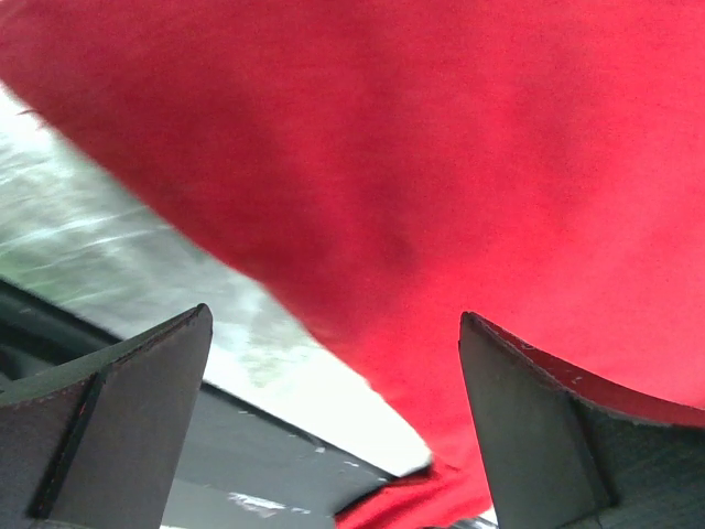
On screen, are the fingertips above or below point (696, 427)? above
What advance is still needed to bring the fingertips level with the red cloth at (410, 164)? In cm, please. 4 cm
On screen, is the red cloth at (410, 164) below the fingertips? no
